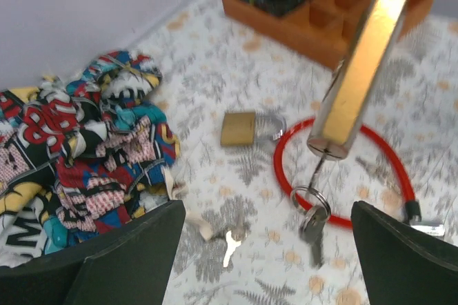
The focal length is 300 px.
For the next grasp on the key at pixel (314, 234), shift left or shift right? right
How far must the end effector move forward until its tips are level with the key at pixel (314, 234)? 90 mm
